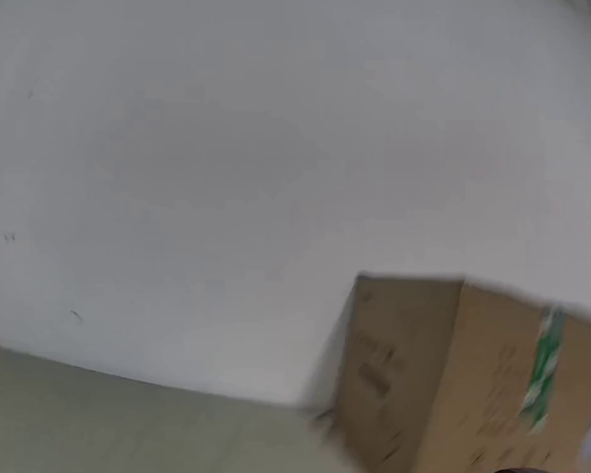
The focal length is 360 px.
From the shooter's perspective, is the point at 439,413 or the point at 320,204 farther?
the point at 320,204

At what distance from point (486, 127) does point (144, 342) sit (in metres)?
1.552

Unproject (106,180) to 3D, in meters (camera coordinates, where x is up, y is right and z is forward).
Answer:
(0.207, -0.625, 1.080)

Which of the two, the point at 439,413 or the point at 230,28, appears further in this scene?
the point at 230,28

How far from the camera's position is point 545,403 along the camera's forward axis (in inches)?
23.84

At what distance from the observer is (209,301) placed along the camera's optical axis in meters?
1.107

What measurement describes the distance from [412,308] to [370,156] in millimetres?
656

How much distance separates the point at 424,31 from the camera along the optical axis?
1328mm

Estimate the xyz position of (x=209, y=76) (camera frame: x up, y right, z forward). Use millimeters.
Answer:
(571, -293, 1165)

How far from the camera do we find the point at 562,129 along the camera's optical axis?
1440mm

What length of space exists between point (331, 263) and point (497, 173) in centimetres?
81.5

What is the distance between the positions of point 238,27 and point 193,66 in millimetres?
234

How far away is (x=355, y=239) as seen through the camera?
1.203 metres

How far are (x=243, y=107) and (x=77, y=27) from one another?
0.780m

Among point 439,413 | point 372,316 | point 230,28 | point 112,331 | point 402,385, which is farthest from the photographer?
point 230,28

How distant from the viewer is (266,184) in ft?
3.831

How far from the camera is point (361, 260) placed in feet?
3.939

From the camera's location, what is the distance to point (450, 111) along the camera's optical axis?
51.51 inches

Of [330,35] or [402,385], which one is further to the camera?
[330,35]

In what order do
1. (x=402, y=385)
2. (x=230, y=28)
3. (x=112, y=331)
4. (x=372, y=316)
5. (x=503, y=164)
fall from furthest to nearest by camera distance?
1. (x=503, y=164)
2. (x=230, y=28)
3. (x=112, y=331)
4. (x=372, y=316)
5. (x=402, y=385)

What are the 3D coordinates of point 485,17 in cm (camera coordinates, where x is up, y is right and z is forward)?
(111.5, 91.6, 140.6)

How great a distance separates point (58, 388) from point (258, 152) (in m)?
0.965

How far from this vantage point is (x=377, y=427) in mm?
759
